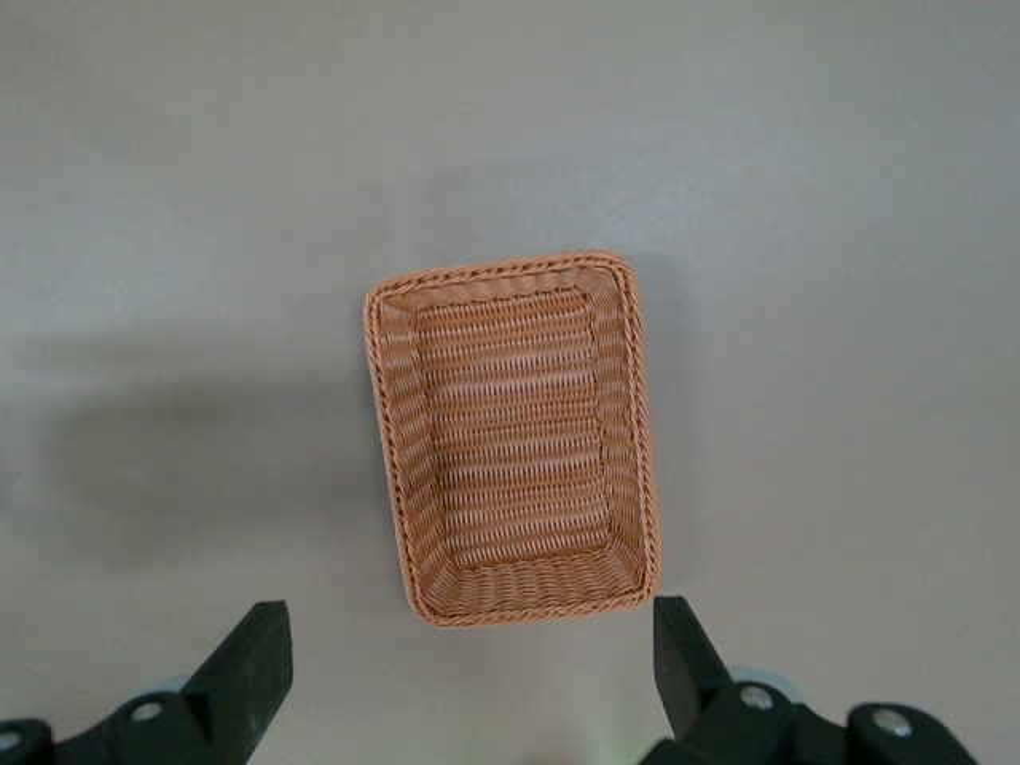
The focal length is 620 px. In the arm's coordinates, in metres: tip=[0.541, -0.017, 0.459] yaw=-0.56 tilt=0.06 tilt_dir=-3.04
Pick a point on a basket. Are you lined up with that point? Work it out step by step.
Basket: at (507, 365)
Going straight down, the gripper lands at: (520, 376)
Error right in the image ≈ -0.012 m
Error up in the image ≈ 0.010 m
Image right, in the arm's axes = (cos(yaw), sin(yaw)) = (cos(-0.56), sin(-0.56)) = (0.847, -0.531)
Image up, in the arm's axes = (-sin(yaw), cos(yaw)) = (0.531, 0.847)
Move = error right * image right + error up * image up = -0.012 * (0.847, -0.531) + 0.010 * (0.531, 0.847) = (-0.005, 0.015) m
Goal = tip + move = (0.541, -0.017) + (-0.005, 0.015) = (0.536, -0.002) m
Distance to move = sqrt((-0.005)^2 + 0.015^2) = 0.016 m
Lined up (within 0.02 m)? 0.016 < 0.02, so yes
